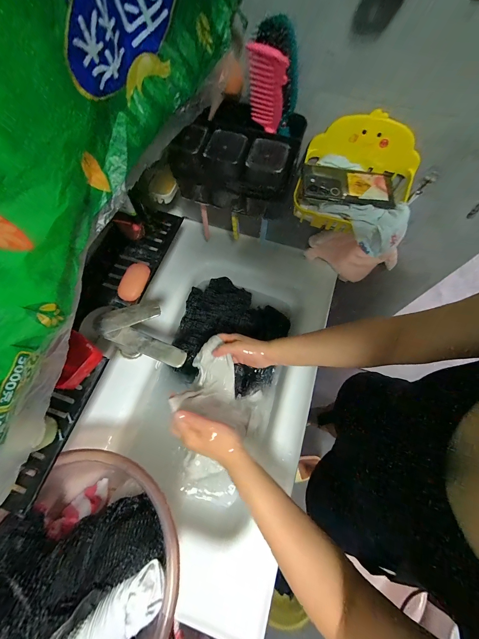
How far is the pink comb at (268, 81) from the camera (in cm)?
37.1
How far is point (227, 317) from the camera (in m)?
0.656
